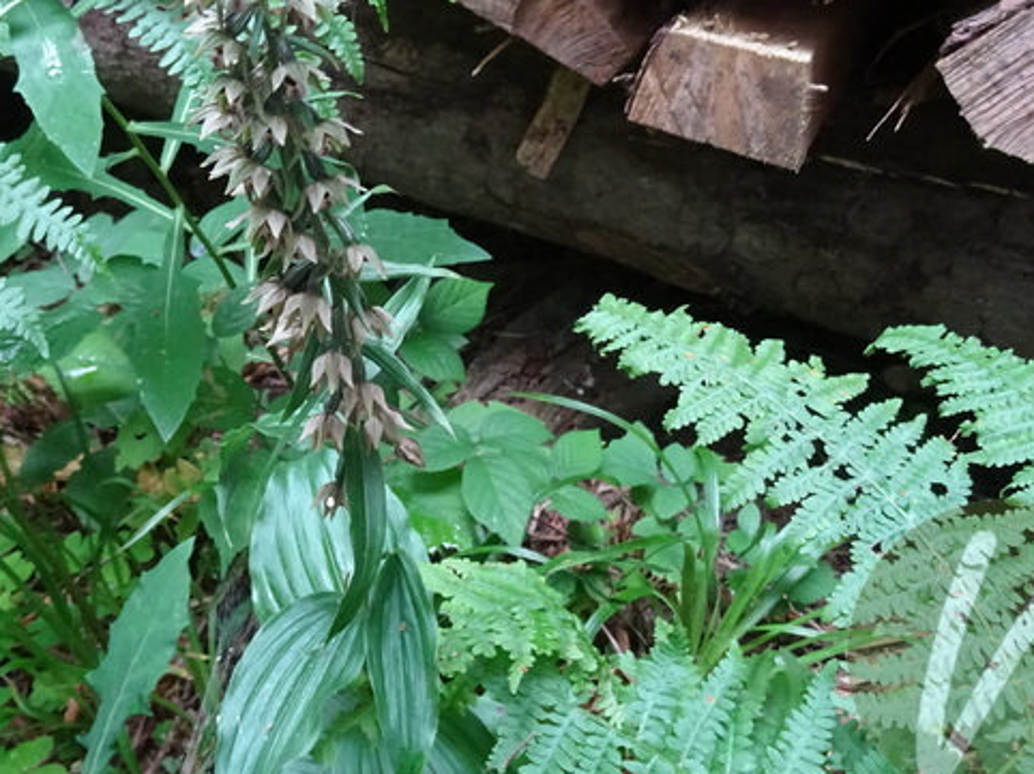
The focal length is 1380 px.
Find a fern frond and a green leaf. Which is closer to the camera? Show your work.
Fern frond: at (788, 427), depth ≈ 44.9 cm
Green leaf: at (136, 659), depth ≈ 55.8 cm
Depths: 44.9 < 55.8
Closer: fern frond
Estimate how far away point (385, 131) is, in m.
0.75
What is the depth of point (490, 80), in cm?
71.2
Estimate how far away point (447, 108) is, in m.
0.73
